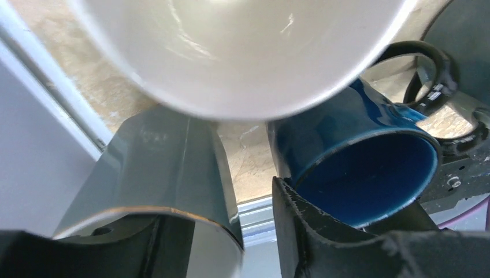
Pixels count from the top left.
Input: Suppose a robot labels objects in order along a horizontal pass, and the white cup at <244, 79> gets a later label than the mug at <356, 156>. Did it start at the left or right?
A. right
B. left
Output: A.
Input: Sweeping your eyes across the image from right to left, which do you reach first, the mug at <356, 156> or the white cup at <244, 79>?
A. the mug
B. the white cup
Output: A.
Input: If depth keying removed only the more distant of the mug at <356, 156> and the white cup at <244, 79>, would the white cup at <244, 79> stay in the picture?
A. no
B. yes
Output: B.
Input: A rangefinder aimed at the mug at <356, 156> accidentally measured the white cup at <244, 79> instead. Is the resulting reading for the mug at <356, 156> too high or too low?
A. too low
B. too high
Output: A.
